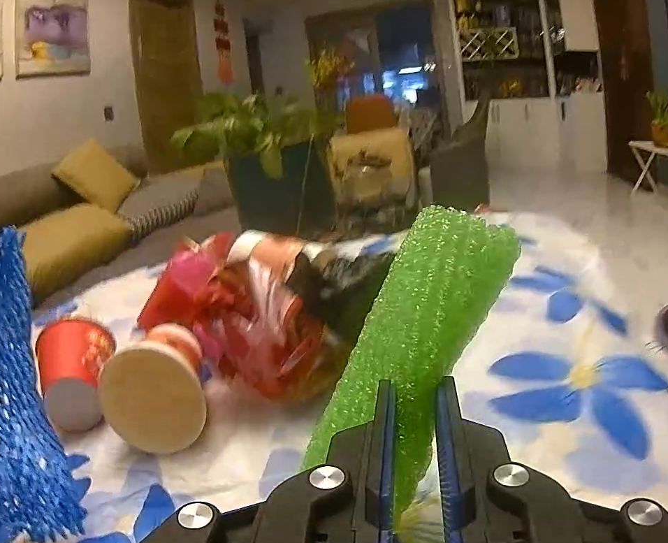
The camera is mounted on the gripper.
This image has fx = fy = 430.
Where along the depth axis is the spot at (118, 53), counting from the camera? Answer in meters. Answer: Roughly 2.4 meters
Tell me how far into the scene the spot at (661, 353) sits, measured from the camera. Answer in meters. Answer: Roughly 0.2 meters
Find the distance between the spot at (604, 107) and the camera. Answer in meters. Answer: Roughly 3.5 meters
